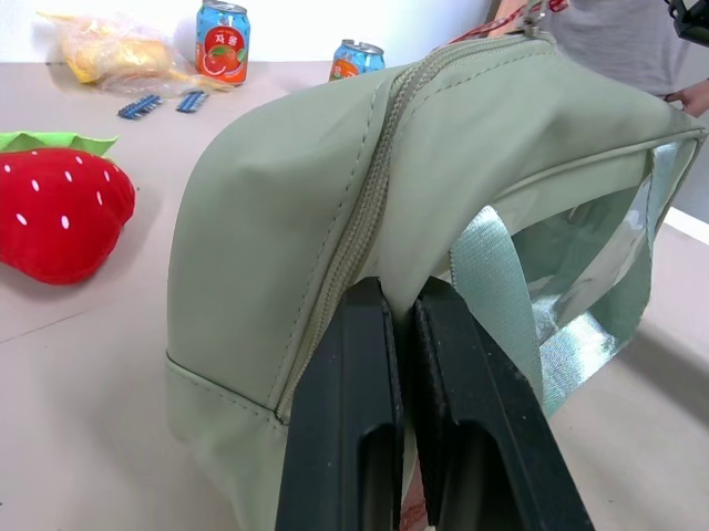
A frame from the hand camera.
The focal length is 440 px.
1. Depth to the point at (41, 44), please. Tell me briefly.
It's roughly 46 cm from the lens.
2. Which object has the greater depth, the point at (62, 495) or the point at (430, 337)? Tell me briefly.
It's the point at (62, 495).
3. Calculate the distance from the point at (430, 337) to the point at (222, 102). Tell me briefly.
roughly 51 cm
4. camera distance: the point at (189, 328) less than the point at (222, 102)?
Yep.
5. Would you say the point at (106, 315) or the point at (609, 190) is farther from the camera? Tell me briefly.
My answer is the point at (106, 315).
